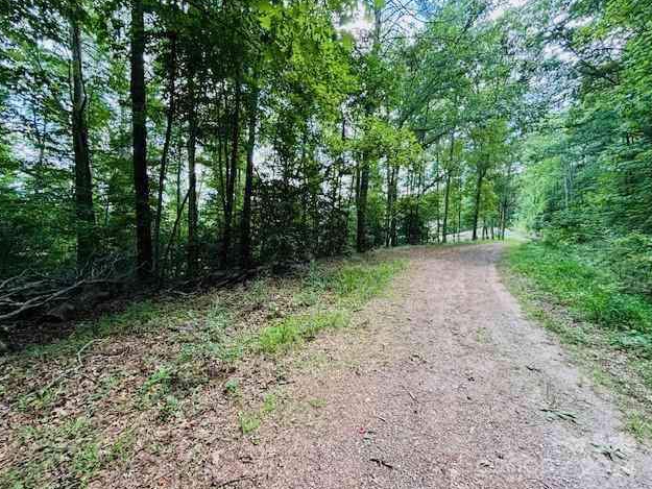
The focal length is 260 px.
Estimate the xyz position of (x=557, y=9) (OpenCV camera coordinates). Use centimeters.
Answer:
(764, -774, 851)

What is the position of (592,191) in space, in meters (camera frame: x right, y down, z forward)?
(8.95, -1.79, 8.69)

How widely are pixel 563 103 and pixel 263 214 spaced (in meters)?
11.7

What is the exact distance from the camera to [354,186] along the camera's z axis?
39.7 ft

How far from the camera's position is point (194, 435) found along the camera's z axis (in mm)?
2355

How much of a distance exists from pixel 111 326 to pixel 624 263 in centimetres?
1019

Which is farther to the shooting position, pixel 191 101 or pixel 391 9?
pixel 391 9

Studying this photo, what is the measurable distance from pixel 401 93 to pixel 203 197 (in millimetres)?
9858

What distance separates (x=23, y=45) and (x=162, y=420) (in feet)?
30.9

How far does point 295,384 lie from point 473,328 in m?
2.90

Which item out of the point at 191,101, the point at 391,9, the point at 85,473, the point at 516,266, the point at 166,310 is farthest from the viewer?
the point at 391,9

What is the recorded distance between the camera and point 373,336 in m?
3.98

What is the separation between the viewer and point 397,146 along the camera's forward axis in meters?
9.33

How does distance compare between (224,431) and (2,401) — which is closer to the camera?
(224,431)

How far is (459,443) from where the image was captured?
83.5 inches

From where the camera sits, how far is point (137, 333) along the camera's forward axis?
4320mm

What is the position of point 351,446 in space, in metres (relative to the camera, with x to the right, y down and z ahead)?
(0.21, 1.68, 2.16)

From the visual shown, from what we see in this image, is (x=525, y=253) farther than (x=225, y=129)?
Yes

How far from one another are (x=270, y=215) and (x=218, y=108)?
11.0 feet

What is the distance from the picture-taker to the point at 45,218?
5267mm

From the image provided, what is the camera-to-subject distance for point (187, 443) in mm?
2277

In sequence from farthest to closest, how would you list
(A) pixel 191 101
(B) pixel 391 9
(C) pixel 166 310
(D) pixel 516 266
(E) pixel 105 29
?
(B) pixel 391 9 > (D) pixel 516 266 > (A) pixel 191 101 > (C) pixel 166 310 > (E) pixel 105 29

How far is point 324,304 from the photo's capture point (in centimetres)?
533
